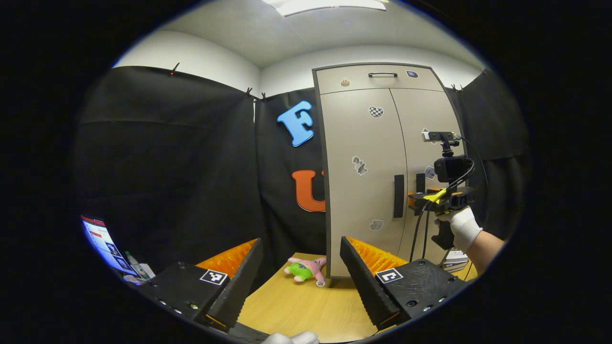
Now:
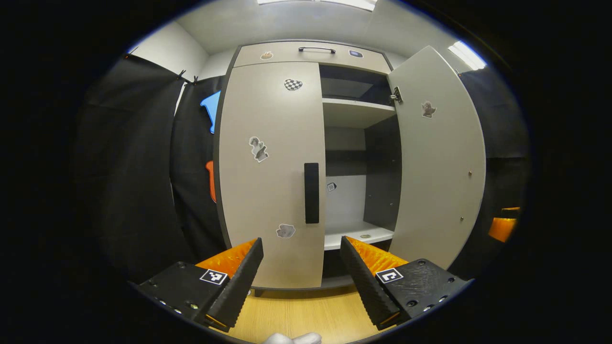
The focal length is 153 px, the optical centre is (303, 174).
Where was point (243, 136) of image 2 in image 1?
[347, 156]
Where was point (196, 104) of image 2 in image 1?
[273, 120]
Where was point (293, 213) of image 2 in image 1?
[384, 212]
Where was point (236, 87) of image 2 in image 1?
[331, 114]
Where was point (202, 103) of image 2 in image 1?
[279, 119]
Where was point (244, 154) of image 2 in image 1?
[349, 169]
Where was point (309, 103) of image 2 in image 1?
[391, 127]
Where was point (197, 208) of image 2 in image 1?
[282, 212]
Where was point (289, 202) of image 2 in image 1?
[382, 204]
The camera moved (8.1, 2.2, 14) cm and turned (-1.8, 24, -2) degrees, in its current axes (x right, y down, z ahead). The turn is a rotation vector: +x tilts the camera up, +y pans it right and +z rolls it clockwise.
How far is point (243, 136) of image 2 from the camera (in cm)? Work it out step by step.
In image 1: (347, 156)
Lens distortion: too large to triangulate
Depth ≈ 32.5 cm
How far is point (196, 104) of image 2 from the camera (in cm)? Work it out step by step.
In image 1: (273, 120)
Lens distortion: too large to triangulate
Depth ≈ 70.7 cm
